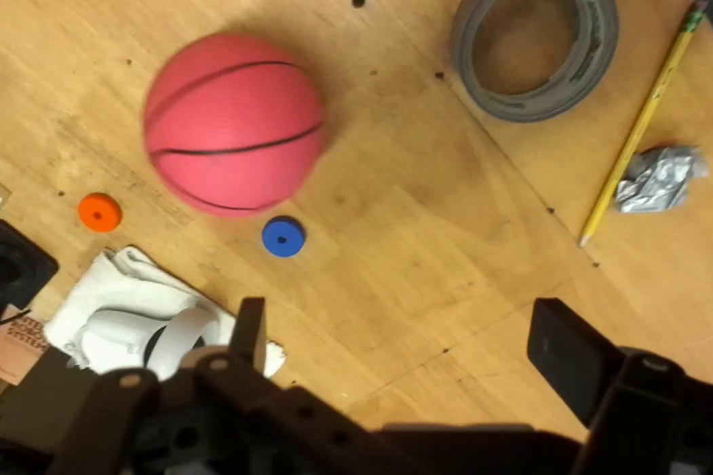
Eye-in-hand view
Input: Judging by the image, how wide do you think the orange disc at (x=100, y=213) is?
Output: 0.038 m
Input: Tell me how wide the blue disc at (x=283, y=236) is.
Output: 0.038 m
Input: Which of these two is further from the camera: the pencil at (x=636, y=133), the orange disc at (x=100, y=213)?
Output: the orange disc
